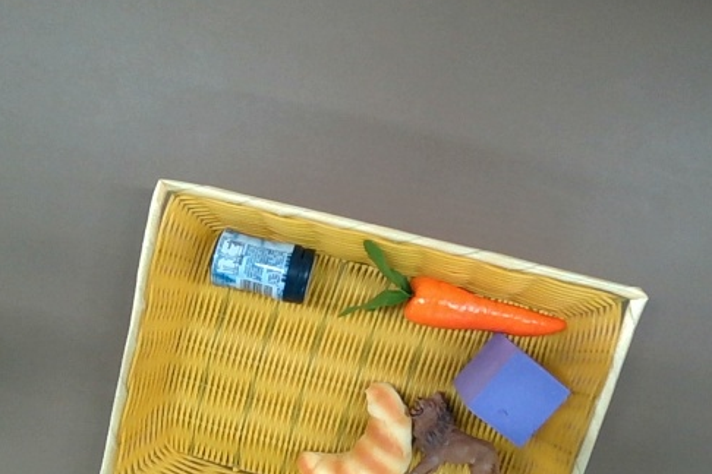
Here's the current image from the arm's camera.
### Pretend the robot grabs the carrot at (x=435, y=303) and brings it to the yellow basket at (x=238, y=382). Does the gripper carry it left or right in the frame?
Left.

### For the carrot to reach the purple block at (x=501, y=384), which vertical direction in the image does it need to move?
Down.

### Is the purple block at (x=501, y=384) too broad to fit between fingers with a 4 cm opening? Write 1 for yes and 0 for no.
1

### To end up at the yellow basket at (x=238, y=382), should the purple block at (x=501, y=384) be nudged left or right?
Left.

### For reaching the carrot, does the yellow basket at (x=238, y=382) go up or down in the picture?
Up.

